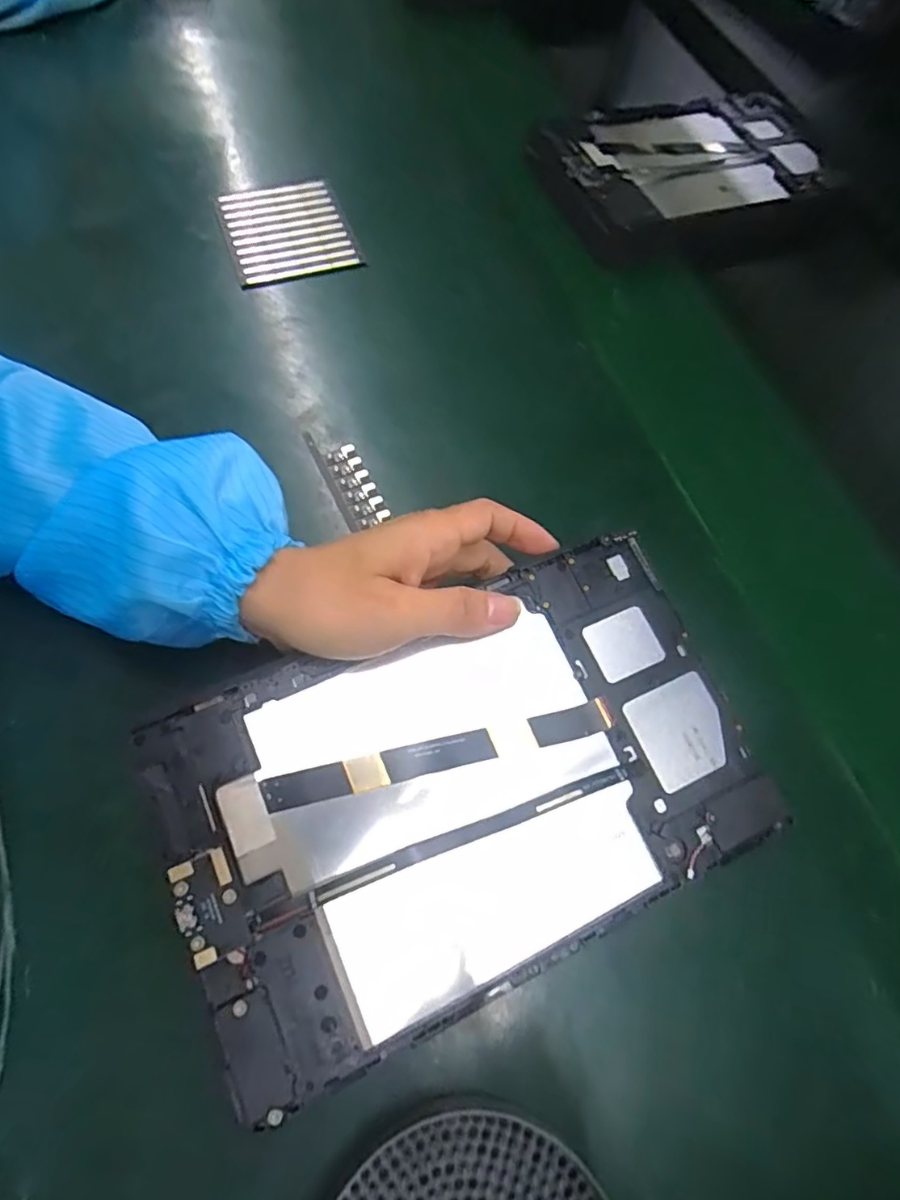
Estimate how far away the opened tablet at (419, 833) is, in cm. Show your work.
Edge pixels: (187, 945), (696, 656)
Real span ≈ 24.2 cm
Apparent span = √((696 − 187)² + (945 − 656)²) = 585 px
Focal length ≈ 580 px
Distance = focal length × real span ÷ apparent span = 580 × 24.2 ÷ 585 = 24.0 cm
